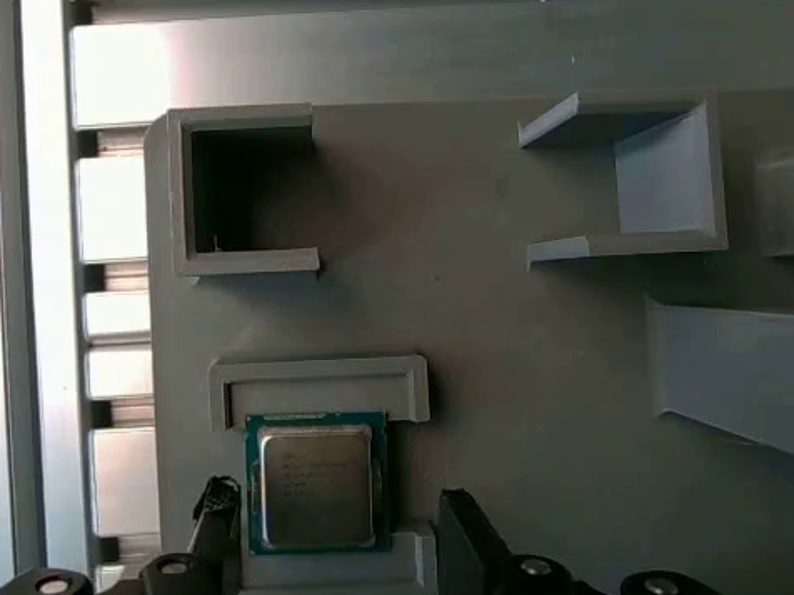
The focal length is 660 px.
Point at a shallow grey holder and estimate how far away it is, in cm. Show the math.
Pixel: (664, 140)
Endpoints: (616, 99), (627, 254)
Apparent size = √((627 - 616)² + (254 - 99)²) = 155 px
Actual size ≈ 3.6 cm
Depth = focal length · actual size / apparent size = 660 · 3.6 / 155 = 15.3 cm
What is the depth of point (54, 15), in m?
0.20
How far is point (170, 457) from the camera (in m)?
0.19
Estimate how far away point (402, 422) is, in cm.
18.7
